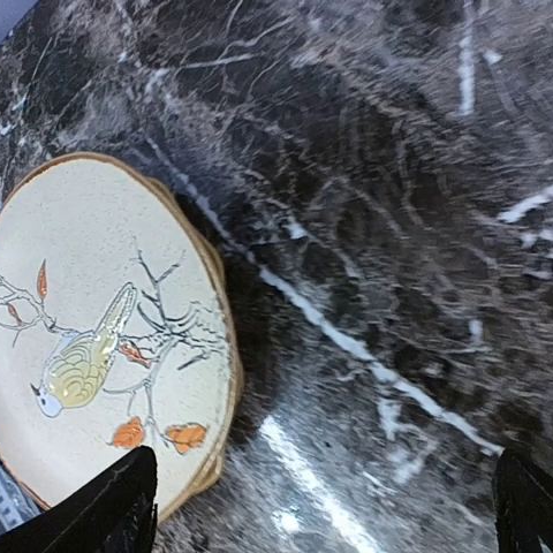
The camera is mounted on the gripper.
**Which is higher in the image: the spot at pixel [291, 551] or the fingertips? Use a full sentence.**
The fingertips are higher in the image.

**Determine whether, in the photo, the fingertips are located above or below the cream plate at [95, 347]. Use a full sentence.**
The fingertips appear below the cream plate at [95, 347] in the photo.

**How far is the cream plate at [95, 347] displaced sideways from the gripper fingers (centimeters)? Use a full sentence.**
Relative to the jaws, the side-to-side position of the cream plate at [95, 347] is 11.6 centimeters left.

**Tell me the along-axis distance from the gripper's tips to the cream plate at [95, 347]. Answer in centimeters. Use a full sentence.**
In the pointing direction, the distance still to close between the jaws and the cream plate at [95, 347] is 7.9 centimeters.

